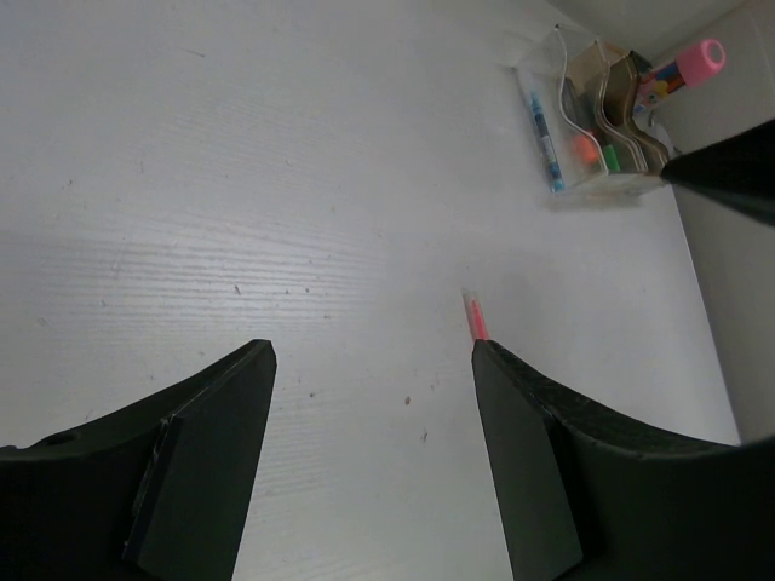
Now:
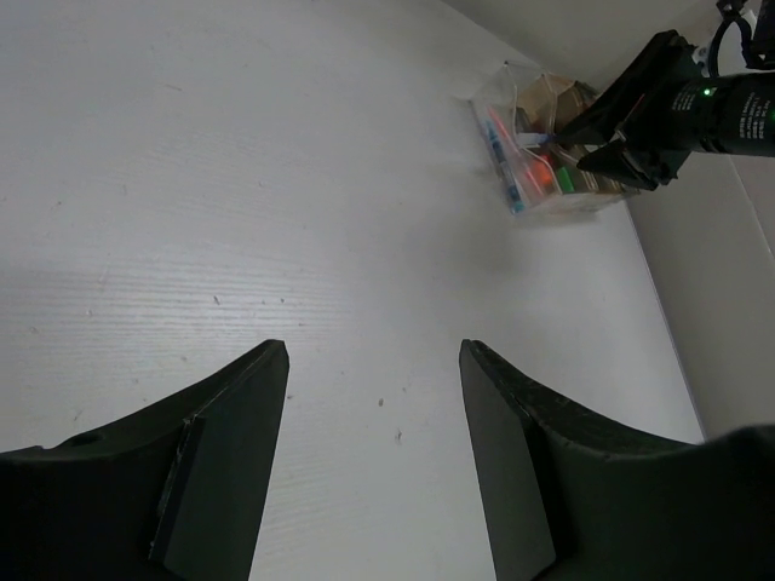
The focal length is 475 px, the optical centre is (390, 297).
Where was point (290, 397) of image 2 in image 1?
[312, 395]
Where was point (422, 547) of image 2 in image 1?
[443, 552]
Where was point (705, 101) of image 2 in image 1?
moved
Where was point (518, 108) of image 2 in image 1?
[567, 78]
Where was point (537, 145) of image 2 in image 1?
[583, 120]
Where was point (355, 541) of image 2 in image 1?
[375, 546]
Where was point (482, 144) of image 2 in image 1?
[524, 116]
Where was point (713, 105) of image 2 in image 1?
moved
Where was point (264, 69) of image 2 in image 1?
[294, 32]
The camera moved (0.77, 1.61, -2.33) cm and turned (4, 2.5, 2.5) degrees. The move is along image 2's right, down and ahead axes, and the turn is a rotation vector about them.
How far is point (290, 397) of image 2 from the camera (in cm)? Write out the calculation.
Match in image 1: (312, 395)
Lens distortion: small
With the camera's turn undone = (312, 395) rotated by (-4, -2.5, -2.5) degrees = (294, 435)
Shift in y = 435 − 397 = 38 px
Pixels from centre = 435 − 297 = 138 px
Depth = (focal length × move down − pixels from centre × move ahead) ÷ shift = (475 × 1.61 − 138 × (-2.33)) ÷ 38 = (764.75 − (-321.54)) ÷ 38 = 1086.29 ÷ 38 = 28.6 cm
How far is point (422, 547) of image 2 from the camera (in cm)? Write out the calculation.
Match in image 1: (443, 552)
Lens distortion: small
With the camera's turn undone = (443, 552) rotated by (-4, -2.5, -2.5) degrees = (436, 593)
Shift in y = 593 − 547 = 46 px
Pixels from centre = 593 − 297 = 296 px
Depth = (focal length × move down − pixels from centre × move ahead) ÷ shift = (475 × 1.61 − 296 × (-2.33)) ÷ 46 = (764.75 − (-689.68)) ÷ 46 = 1454.43 ÷ 46 = 31.6 cm
